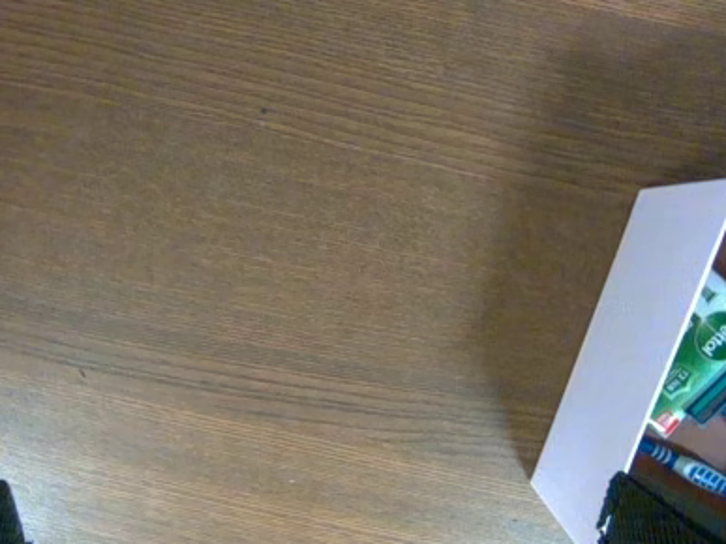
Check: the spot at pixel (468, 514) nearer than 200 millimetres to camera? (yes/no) No.
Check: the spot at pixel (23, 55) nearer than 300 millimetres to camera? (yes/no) No.
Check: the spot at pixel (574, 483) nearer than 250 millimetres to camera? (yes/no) No.
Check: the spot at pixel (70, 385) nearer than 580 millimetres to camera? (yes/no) Yes.
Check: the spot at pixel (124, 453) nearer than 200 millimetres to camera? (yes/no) No.
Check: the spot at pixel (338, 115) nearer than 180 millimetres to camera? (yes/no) No.
